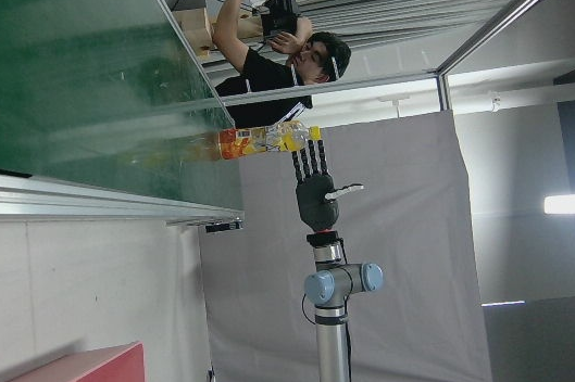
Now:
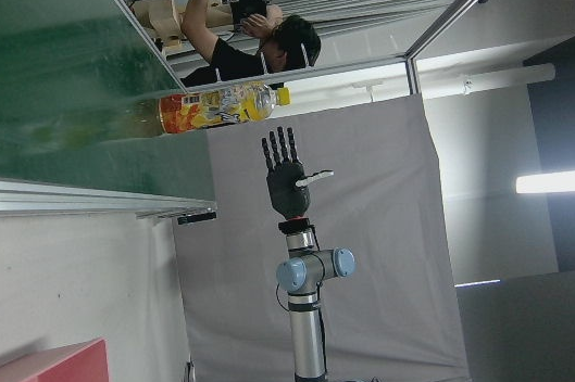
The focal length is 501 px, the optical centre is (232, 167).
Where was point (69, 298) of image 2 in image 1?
[105, 302]
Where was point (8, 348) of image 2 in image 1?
[50, 348]
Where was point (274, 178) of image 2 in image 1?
[303, 190]
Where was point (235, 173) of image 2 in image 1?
[262, 183]
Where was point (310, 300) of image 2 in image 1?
[337, 313]
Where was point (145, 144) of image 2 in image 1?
[188, 154]
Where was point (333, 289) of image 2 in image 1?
[357, 303]
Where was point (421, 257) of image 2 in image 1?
[448, 275]
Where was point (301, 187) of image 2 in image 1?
[330, 199]
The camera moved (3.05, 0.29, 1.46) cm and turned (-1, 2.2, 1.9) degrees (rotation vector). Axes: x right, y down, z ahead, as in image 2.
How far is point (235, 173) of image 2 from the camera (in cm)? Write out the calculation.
Same point in image 1: (262, 183)
Lens distortion: small
With the camera's turn undone = (262, 183) rotated by (1, -2.2, -1.9) degrees = (243, 174)
Parallax in x = 243 - 235 = 8 px, too small to triangulate
Depth: about 175.9 cm
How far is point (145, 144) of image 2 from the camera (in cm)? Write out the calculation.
Same point in image 1: (188, 154)
Lens distortion: small
With the camera's turn undone = (188, 154) rotated by (1, -2.2, -1.9) degrees = (168, 147)
Parallax in x = 168 - 145 = 23 px
Pixels from centre = 168 - 232 = -64 px
Depth = (focal length * move right - pixels from centre * move ahead) / parallax = (501 * 3.05 - (-64) * 1.46) / 23 = (1528.05 - (-93.44)) / 23 = 1621.49 / 23 = 70.5 cm
